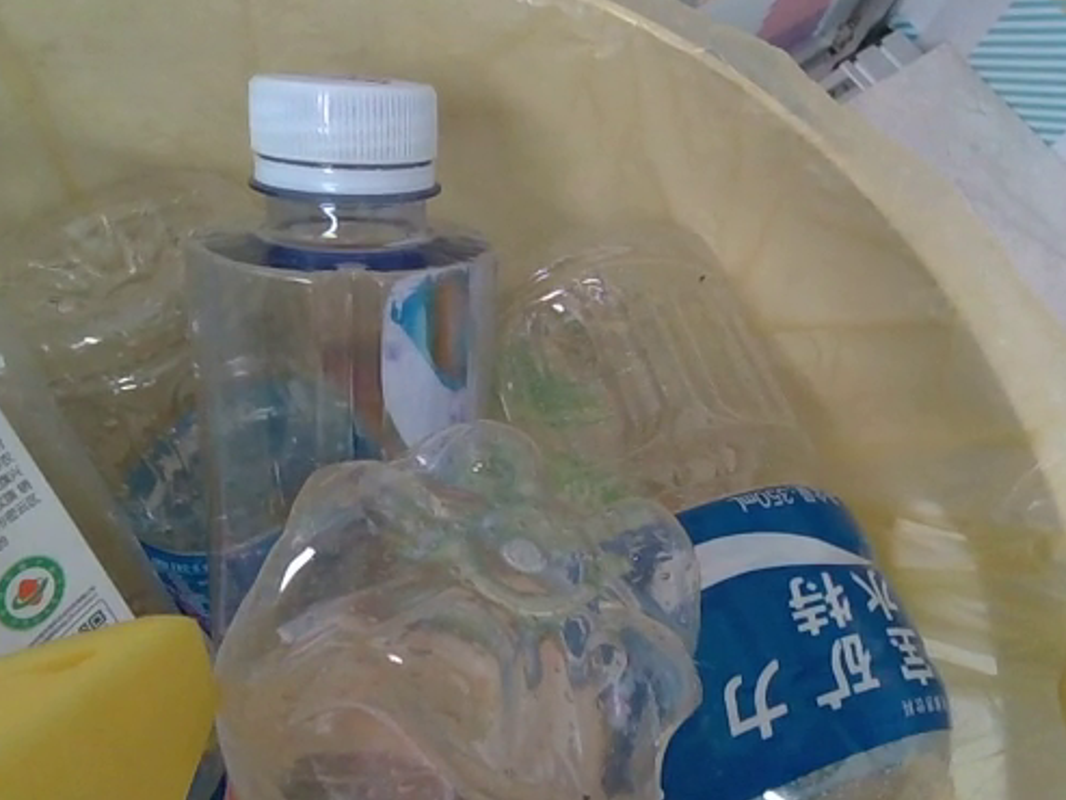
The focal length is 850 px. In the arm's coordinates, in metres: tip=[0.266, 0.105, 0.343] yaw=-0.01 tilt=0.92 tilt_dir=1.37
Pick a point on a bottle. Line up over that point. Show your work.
Bottle: pixel (850, 736)
Spot straight below the gripper: (452, 718)
Offset right in the picture ~ 0.044 m
Offset up in the picture ~ -0.008 m
Picture right, in the arm's axes = (cos(yaw), sin(yaw)) = (cos(-0.01), sin(-0.01)) = (1.000, -0.010)
Picture up, in the arm's axes = (-sin(yaw), cos(yaw)) = (0.010, 1.000)
Move = offset right * picture right + offset up * picture up = 0.044 * (1.000, -0.010) + (-0.008) * (0.010, 1.000) = (0.044, -0.008) m
Target = tip + move = (0.266, 0.105) + (0.044, -0.008) = (0.310, 0.097) m
Length of the move = sqrt(0.044**2 + (-0.008)**2) = 0.045 m
Lined up to begin with (within 0.02 m)? 0.045 >= 0.02, so no
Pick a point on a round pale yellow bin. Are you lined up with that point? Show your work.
Round pale yellow bin: pixel (107, 44)
Spot straight below the gripper: (452, 718)
Offset right in the picture ~ -0.098 m
Offset up in the picture ~ 0.123 m
Picture right, in the arm's axes = (cos(yaw), sin(yaw)) = (cos(-0.01), sin(-0.01)) = (1.000, -0.010)
Picture up, in the arm's axes = (-sin(yaw), cos(yaw)) = (0.010, 1.000)
Move = offset right * picture right + offset up * picture up = -0.098 * (1.000, -0.010) + 0.123 * (0.010, 1.000) = (-0.097, 0.124) m
Target = tip + move = (0.266, 0.105) + (-0.097, 0.124) = (0.169, 0.229) m
Length of the move = sqrt((-0.097)**2 + 0.124**2) = 0.157 m
Lined up (within 0.02 m)? 0.157 >= 0.02, so no
